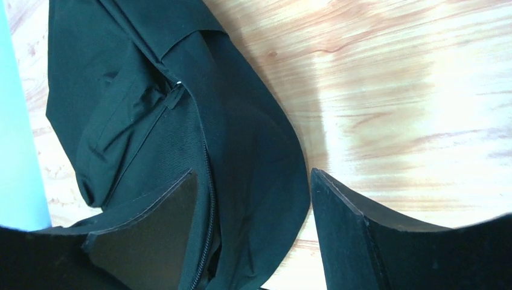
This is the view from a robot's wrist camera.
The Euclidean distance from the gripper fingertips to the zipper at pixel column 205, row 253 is 7.2 cm.
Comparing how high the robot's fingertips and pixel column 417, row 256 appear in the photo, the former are higher.
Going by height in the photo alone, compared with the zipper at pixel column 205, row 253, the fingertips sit higher.
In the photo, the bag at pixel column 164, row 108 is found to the left of the gripper.
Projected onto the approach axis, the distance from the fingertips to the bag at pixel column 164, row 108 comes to 10.0 cm.
